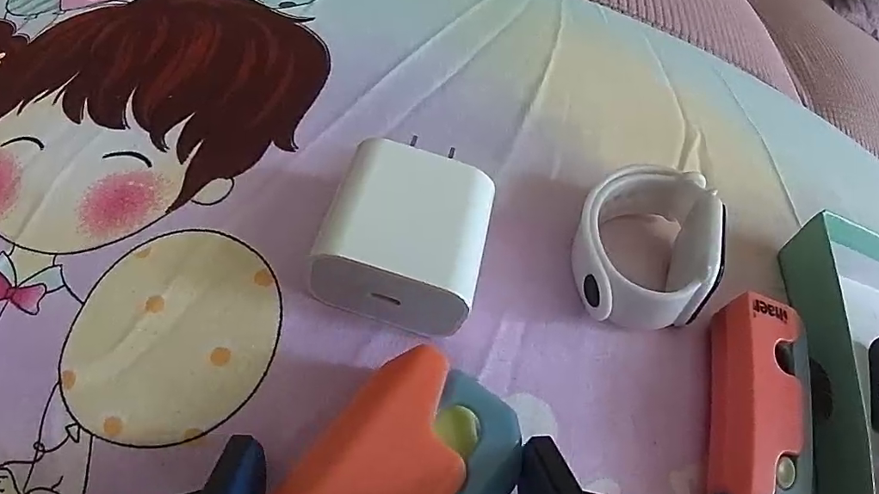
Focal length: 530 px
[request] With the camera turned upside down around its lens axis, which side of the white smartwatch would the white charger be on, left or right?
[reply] right
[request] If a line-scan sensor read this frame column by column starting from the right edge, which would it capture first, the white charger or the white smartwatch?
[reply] the white smartwatch
